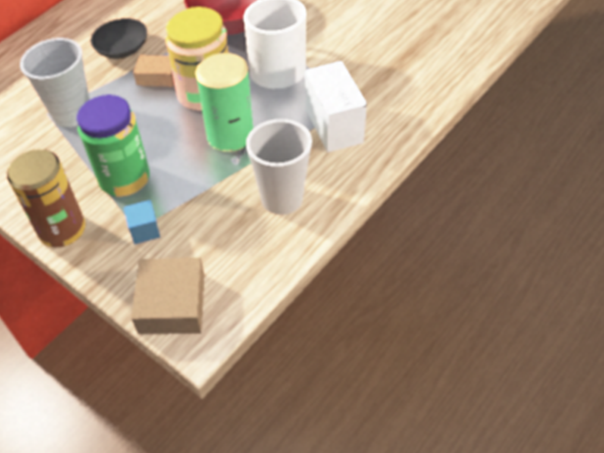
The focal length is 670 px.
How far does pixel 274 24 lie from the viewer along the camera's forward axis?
102.3cm

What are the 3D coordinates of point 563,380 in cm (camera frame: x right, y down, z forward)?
(57.3, 34.3, 160.8)

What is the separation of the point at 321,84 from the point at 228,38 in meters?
0.260

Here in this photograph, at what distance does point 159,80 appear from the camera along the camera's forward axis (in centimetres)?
101.7

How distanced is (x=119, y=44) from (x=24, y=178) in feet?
1.383

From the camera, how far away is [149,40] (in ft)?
3.611

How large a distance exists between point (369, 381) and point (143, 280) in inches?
37.53

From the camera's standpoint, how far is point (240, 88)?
857mm

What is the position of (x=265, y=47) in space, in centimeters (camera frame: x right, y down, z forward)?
(-5.3, -25.2, 95.9)

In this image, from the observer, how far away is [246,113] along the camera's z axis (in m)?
0.897

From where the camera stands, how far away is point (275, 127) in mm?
828

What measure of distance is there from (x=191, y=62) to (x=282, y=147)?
0.189 meters

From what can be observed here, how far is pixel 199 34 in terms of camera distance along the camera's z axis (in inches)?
35.38

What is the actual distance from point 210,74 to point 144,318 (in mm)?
324

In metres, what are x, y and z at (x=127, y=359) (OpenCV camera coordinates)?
(-0.434, 0.332, 1.634)

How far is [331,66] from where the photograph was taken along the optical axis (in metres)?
0.932

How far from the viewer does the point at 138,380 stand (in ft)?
5.249
